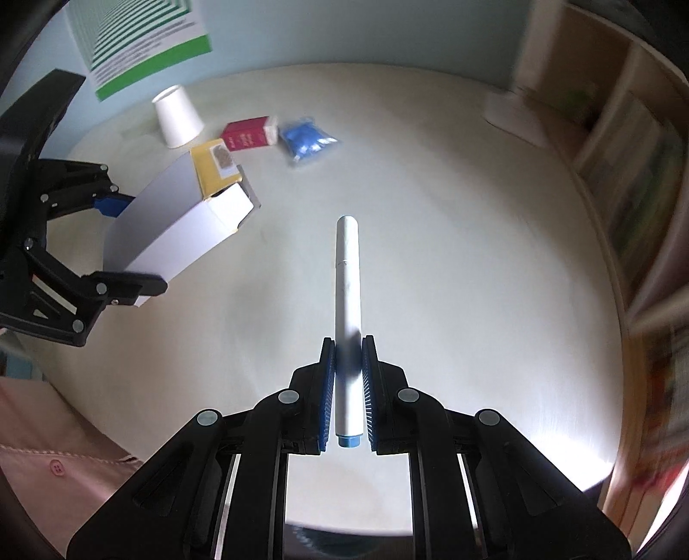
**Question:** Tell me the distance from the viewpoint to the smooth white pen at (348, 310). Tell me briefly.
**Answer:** The smooth white pen at (348, 310) has a depth from the camera of 12.1 cm.

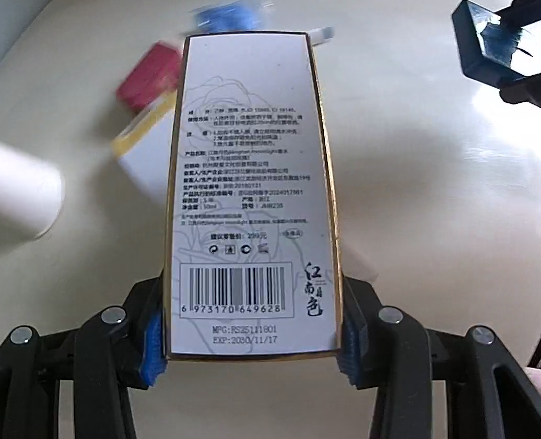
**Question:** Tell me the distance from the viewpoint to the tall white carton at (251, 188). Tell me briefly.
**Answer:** The tall white carton at (251, 188) has a depth from the camera of 8.7 cm.

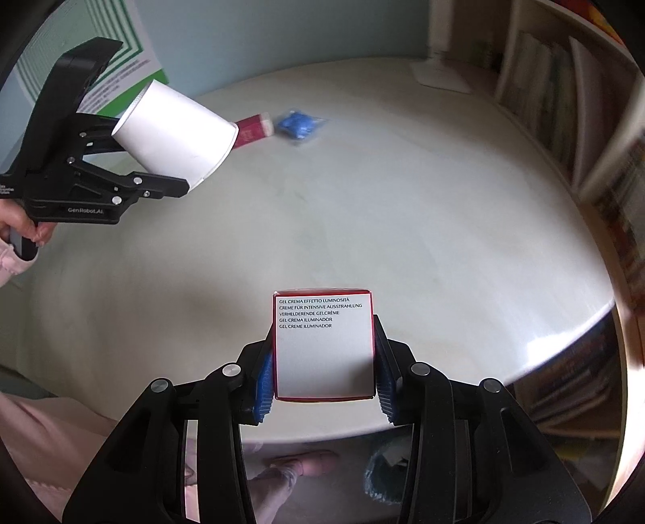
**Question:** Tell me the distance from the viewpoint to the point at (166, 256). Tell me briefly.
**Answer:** The point at (166, 256) has a depth from the camera of 24.4 cm.

